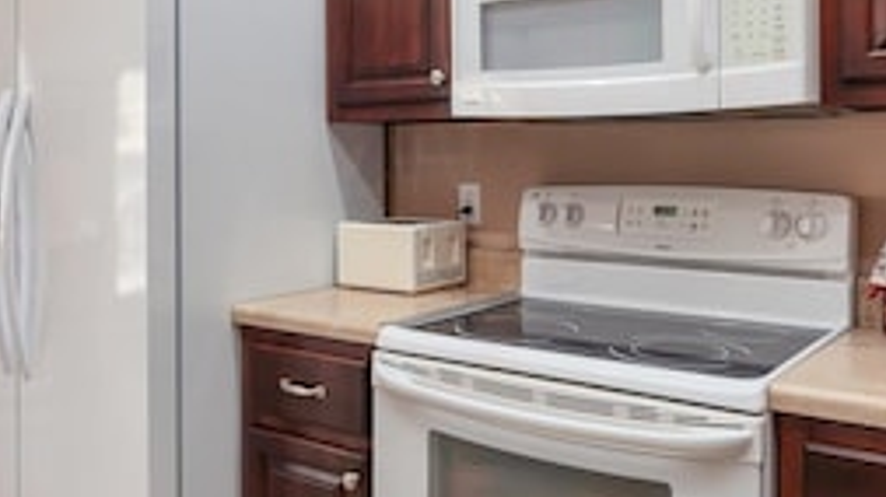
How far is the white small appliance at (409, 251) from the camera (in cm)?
249.8
